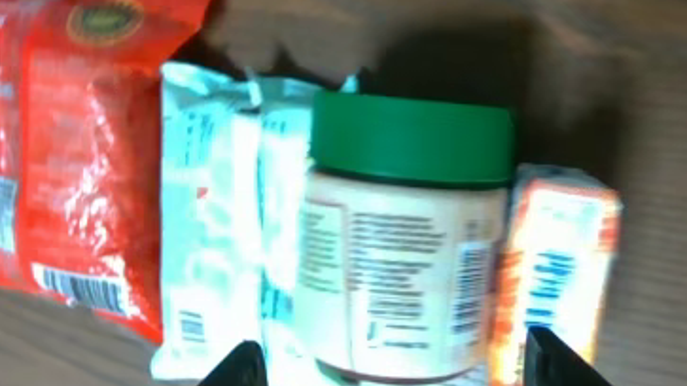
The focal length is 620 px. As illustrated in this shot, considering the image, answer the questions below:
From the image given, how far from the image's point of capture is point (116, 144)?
9.53 inches

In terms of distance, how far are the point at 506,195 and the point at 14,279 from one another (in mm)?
209

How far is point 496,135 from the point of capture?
17.4 centimetres

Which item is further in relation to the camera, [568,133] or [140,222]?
[140,222]

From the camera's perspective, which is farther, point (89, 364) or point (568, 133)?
point (89, 364)

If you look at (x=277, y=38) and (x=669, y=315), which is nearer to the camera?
(x=669, y=315)

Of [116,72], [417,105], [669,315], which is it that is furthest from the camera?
[116,72]

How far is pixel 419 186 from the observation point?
167 mm

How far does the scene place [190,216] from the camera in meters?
0.245

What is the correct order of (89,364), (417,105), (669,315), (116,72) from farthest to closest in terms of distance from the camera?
(89,364) > (116,72) > (669,315) > (417,105)

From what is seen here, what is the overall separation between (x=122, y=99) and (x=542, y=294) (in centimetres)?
16.9

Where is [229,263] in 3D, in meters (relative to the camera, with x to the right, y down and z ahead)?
(-0.044, 0.027, 0.245)

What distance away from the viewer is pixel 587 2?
20.9 centimetres

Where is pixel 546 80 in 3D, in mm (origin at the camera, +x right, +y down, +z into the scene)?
(73, -41, 217)

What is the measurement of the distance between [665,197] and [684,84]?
40 mm

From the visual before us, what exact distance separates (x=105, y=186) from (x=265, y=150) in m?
0.067

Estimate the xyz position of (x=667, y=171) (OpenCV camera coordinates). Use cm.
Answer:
(11.3, -0.8, 20.8)

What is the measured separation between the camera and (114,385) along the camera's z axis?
295 millimetres

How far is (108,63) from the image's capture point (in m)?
0.238

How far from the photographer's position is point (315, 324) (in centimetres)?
18.3

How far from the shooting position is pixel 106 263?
249mm

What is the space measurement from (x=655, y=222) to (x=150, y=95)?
19.5 cm

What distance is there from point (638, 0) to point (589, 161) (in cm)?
5.8
